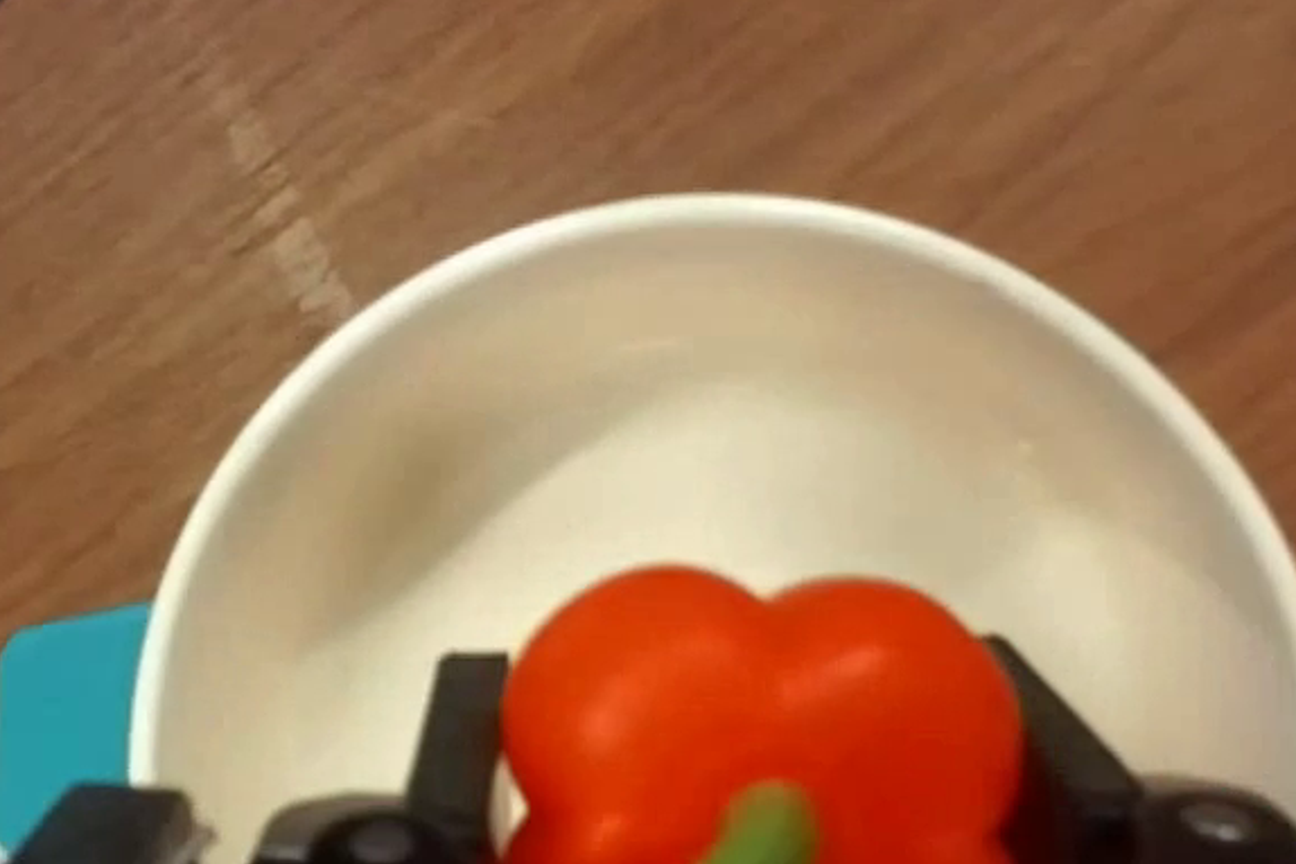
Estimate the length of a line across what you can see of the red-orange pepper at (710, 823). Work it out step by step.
True size: about 3.9 cm
Opposite edges: (522, 823), (1001, 823)
Size in the image = 1001 - 522 = 479 px
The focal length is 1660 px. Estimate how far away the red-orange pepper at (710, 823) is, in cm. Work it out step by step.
Depth = focal length * true size / size in the image = 1660 * 3.9 / 479 = 13.5 cm
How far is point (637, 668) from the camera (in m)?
0.138
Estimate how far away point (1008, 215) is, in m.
0.218
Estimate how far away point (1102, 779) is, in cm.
13.1
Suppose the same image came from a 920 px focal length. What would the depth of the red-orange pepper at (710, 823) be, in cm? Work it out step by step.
Depth = focal length * true size / size in the image = 920 * 3.9 / 479 = 7.5 cm
